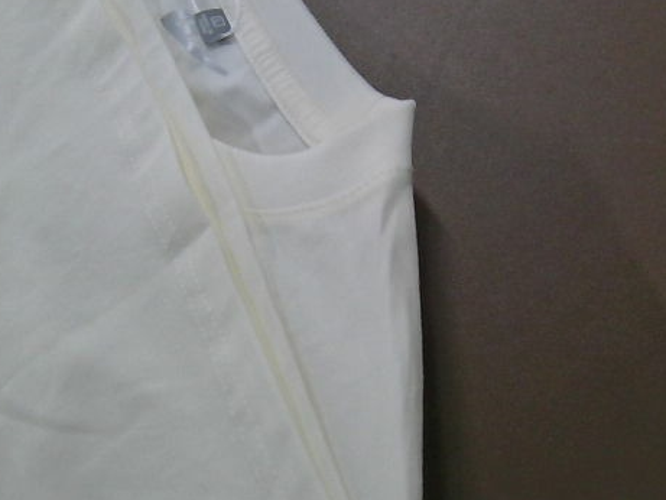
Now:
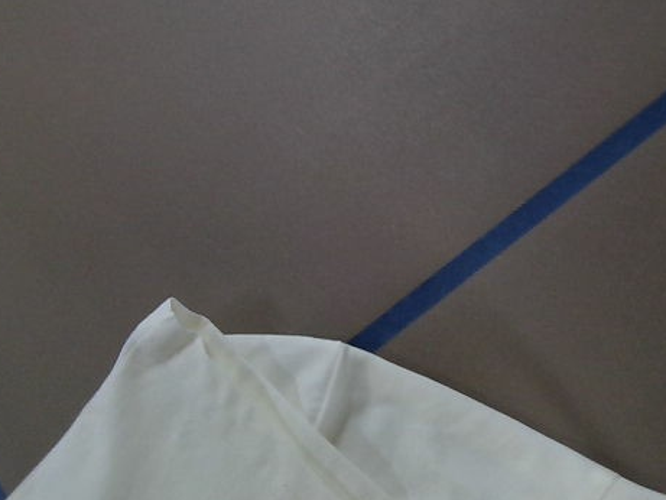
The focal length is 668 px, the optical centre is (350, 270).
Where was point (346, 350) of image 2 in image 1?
out of view
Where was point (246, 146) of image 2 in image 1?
out of view
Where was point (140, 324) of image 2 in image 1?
out of view
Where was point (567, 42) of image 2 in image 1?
out of view
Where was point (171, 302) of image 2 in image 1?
out of view
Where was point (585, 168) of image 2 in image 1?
out of view
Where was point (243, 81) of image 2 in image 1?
out of view
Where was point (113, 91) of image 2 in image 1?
out of view
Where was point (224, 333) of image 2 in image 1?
out of view
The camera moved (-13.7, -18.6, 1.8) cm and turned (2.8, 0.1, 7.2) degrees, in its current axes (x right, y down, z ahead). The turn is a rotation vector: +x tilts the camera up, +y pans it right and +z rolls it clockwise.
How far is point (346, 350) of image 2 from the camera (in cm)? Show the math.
Match in image 1: out of view, so can't triangulate
Depth ≈ 26.8 cm
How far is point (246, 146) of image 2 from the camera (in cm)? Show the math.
Match in image 1: out of view, so can't triangulate
Depth ≈ 29.4 cm
